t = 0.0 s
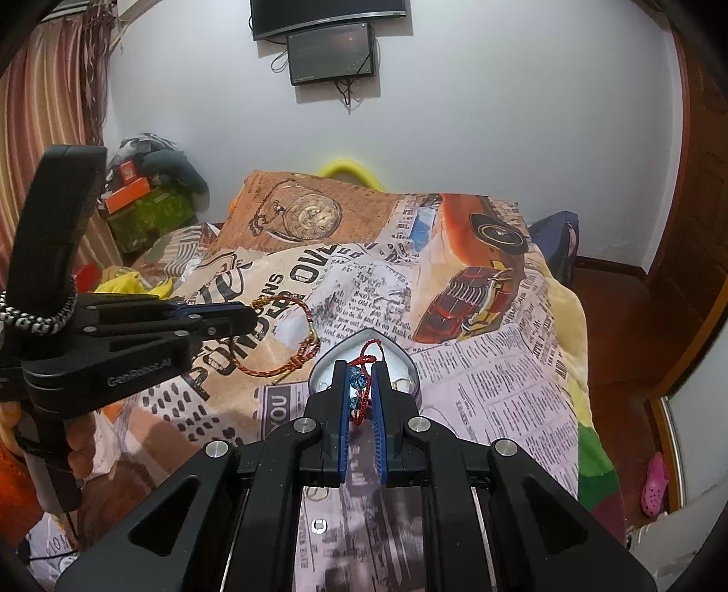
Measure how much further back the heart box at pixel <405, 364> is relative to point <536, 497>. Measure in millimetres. 208 mm
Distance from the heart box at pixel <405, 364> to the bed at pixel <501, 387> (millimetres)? 102 mm
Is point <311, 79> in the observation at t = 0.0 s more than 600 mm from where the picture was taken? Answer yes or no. yes
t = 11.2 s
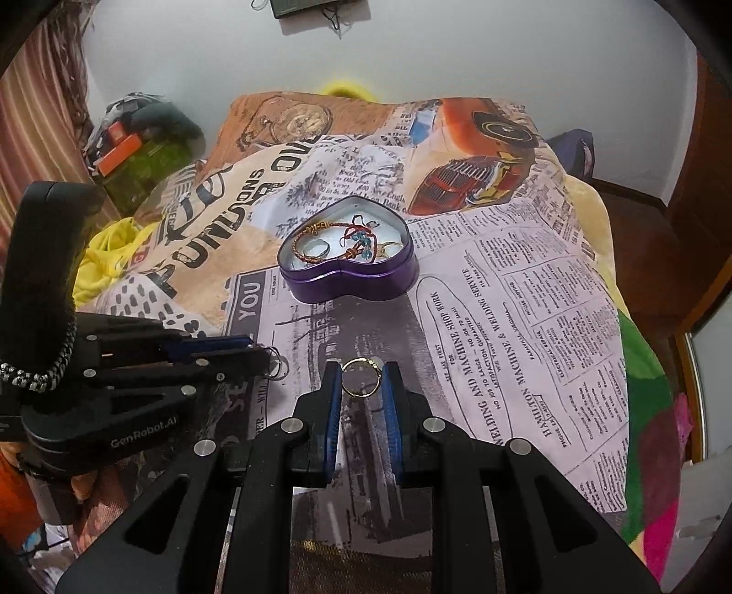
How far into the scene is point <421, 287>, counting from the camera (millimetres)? 197 mm
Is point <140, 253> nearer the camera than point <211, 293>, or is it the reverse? point <211, 293>
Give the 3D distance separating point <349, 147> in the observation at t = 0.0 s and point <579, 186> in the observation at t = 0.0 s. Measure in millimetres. 1238 mm
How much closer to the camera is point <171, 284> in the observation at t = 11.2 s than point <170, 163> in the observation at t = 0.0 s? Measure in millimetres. 978 mm
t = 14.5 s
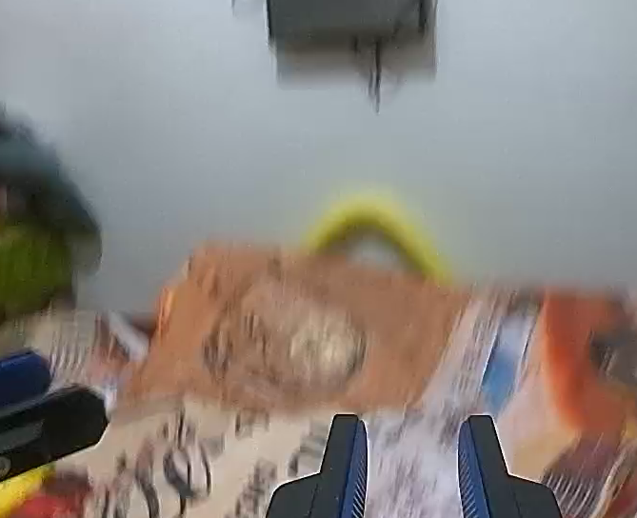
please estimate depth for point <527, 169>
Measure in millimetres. 1389 mm
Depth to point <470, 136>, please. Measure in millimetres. 1404 mm
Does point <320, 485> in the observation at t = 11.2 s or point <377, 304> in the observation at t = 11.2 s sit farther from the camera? point <377, 304> in the observation at t = 11.2 s
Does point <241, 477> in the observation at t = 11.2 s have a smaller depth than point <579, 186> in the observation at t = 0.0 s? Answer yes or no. yes
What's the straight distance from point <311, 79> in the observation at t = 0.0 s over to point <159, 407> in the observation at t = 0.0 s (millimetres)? 1331 mm
